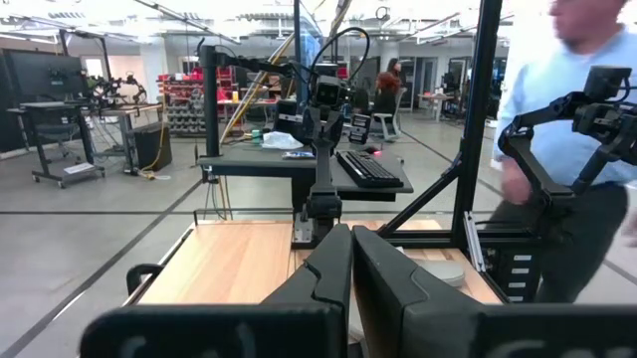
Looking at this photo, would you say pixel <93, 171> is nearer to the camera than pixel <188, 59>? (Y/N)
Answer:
Y.
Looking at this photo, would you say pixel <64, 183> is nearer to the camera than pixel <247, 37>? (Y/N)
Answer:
Y.
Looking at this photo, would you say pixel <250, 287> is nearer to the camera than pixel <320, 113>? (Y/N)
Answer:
Y.
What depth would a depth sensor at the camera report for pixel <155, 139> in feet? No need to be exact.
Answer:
It's about 12 ft away.
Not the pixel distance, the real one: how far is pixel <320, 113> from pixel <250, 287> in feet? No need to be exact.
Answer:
I get 1 ft.
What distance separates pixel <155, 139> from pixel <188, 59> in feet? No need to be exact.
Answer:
About 4 ft.
